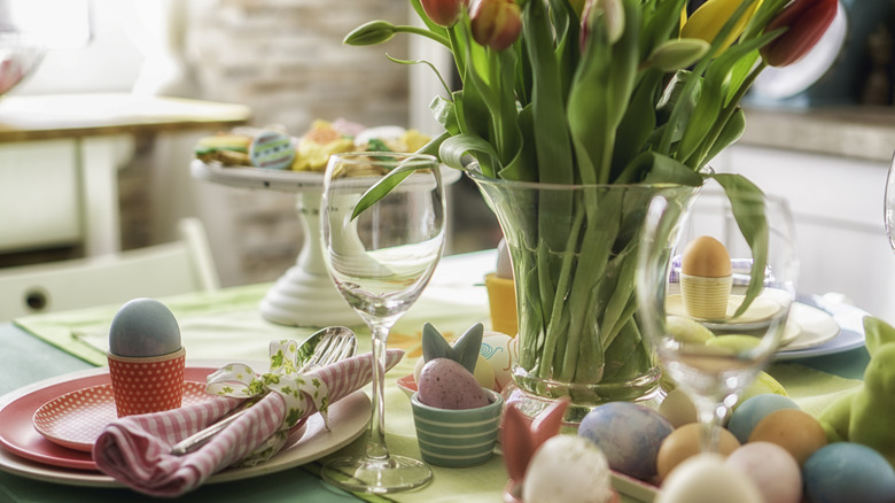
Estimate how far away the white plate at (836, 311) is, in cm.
95.5
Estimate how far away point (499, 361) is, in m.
0.772
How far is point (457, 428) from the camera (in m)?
0.650
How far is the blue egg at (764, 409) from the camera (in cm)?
61.2
